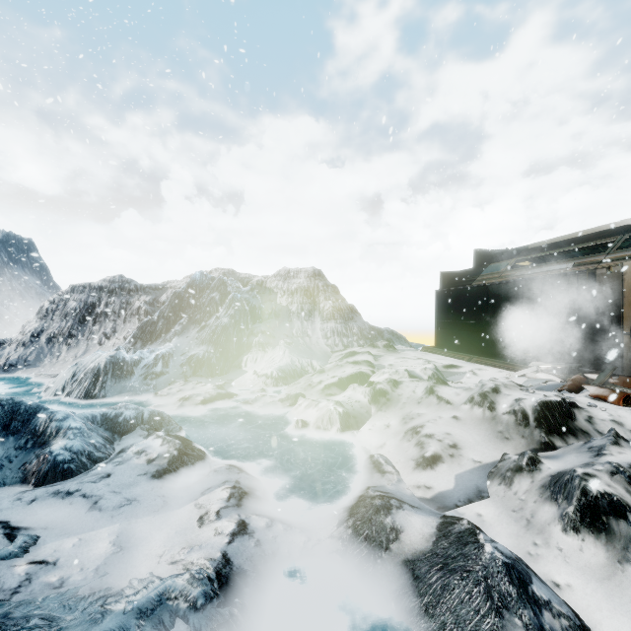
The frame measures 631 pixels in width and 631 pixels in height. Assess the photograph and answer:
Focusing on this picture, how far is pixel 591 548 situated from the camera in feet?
10.6

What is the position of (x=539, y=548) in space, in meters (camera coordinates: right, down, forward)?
(2.48, 2.57, 3.48)

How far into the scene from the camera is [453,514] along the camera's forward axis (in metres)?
4.38

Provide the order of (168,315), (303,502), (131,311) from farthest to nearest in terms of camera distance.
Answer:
(131,311)
(168,315)
(303,502)

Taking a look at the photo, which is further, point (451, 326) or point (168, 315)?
point (168, 315)

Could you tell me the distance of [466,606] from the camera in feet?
8.66

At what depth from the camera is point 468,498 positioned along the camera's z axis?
14.6 ft

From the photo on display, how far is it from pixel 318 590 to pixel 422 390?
5010 mm

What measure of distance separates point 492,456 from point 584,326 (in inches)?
217

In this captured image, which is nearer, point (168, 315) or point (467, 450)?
point (467, 450)

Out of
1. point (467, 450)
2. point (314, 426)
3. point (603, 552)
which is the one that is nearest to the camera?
point (603, 552)

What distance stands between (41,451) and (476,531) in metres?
6.74

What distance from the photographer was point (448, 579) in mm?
2887

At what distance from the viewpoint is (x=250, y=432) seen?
806 cm

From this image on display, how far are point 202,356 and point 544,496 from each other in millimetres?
12421

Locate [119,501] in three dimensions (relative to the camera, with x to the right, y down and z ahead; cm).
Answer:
(-281, 266, 452)

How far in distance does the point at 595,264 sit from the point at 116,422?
40.0 ft

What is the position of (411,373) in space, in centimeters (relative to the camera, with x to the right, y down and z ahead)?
(275, 165, 903)

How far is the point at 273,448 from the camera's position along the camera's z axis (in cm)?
712

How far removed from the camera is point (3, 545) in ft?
11.8

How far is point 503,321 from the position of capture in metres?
10.9

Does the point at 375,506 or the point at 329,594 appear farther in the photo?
the point at 375,506

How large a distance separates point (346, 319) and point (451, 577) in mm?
14873
